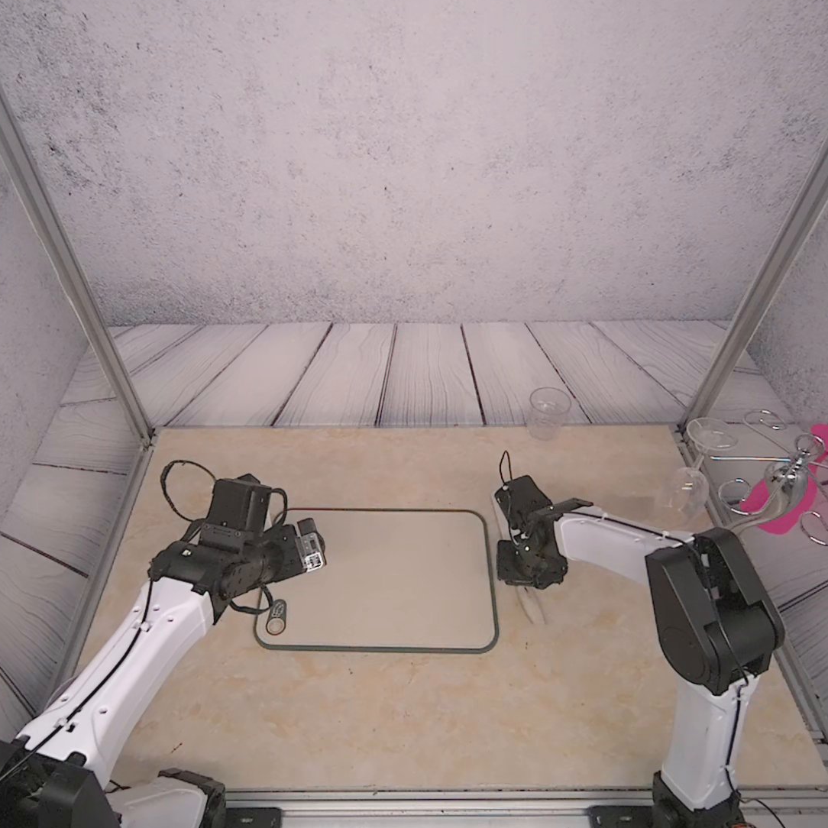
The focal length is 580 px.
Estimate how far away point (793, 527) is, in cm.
91.8
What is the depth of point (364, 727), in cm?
84.3
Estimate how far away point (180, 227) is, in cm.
94.5
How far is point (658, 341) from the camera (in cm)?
110.8
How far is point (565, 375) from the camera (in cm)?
117.3
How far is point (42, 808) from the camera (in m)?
0.387
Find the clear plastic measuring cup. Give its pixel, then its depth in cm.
(549, 405), 122.1 cm
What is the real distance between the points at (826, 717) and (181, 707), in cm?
98.6
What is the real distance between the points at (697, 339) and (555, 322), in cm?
27.9
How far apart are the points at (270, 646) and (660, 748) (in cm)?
59.5
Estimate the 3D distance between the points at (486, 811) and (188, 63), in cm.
108.3
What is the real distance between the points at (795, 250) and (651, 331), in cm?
24.5
